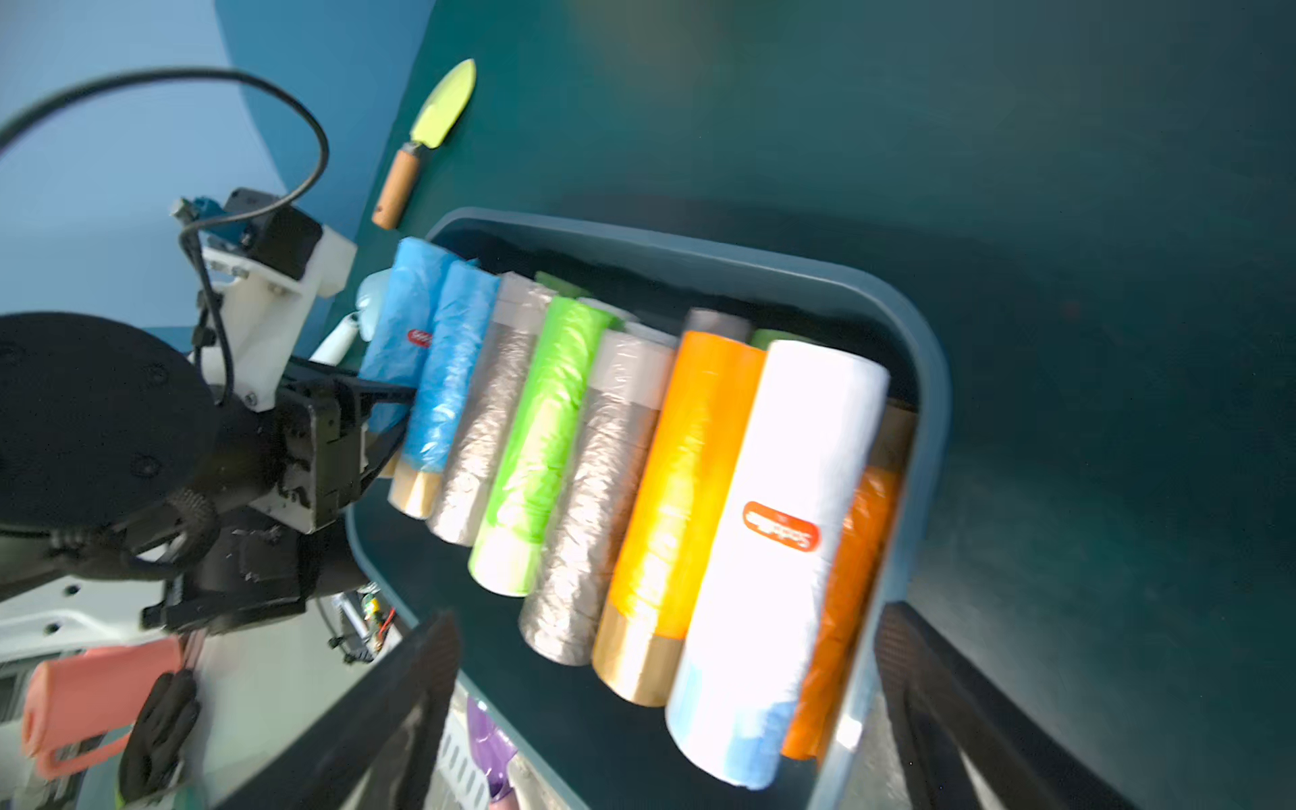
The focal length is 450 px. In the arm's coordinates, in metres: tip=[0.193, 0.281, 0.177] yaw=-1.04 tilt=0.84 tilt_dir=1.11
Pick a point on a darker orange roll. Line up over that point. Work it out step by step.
Darker orange roll: pixel (847, 597)
Spot straight below the gripper: (776, 587)
Error right in the picture ≈ 0.018 m
Error up in the picture ≈ -0.007 m
Picture right, in the arm's axes = (cos(yaw), sin(yaw)) = (cos(-1.04), sin(-1.04)) = (0.506, -0.862)
Picture up, in the arm's axes = (-sin(yaw), cos(yaw)) = (0.862, 0.506)
Move = error right × picture right + error up × picture up = 0.018 × (0.506, -0.862) + (-0.007) × (0.862, 0.506) = (0.003, -0.019) m
New position = tip + move = (0.193, 0.281) + (0.003, -0.019) = (0.196, 0.262) m
Distance to move = √(0.003² + (-0.019)²) = 0.019 m
Lined up to begin with (within 0.02 m)? 0.019 < 0.02, so yes
